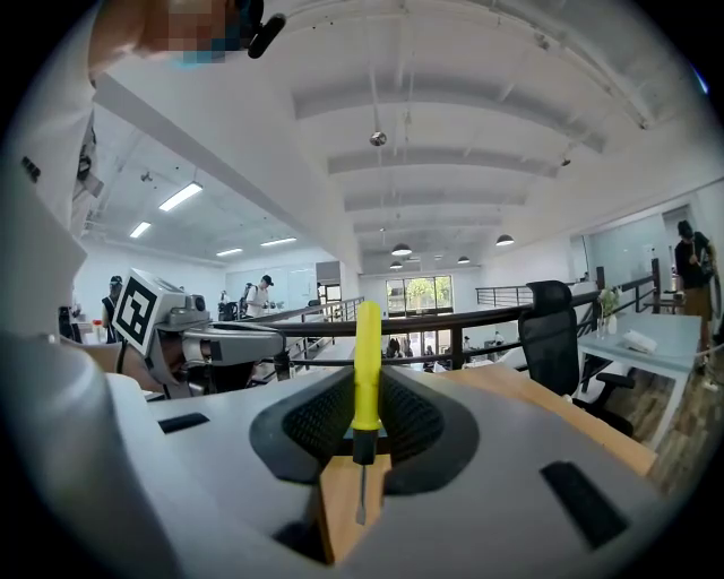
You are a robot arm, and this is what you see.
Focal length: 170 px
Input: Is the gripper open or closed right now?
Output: Closed on an object
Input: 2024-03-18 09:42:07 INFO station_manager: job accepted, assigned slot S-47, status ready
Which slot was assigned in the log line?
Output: Slot S-47
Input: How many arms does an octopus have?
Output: An octopus has eight arms.
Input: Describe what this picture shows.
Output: A gripper holds a yellow-handled screwdriver with its tip pointing down, in a bright white workspace with railings, an office chair, tables and a few people in the background.
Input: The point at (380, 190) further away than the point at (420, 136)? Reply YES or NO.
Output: YES.
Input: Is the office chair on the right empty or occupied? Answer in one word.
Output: Empty
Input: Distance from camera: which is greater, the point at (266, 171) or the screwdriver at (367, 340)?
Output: The point at (266, 171).
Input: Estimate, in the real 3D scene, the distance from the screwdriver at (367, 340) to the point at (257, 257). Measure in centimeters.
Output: ~665 cm.
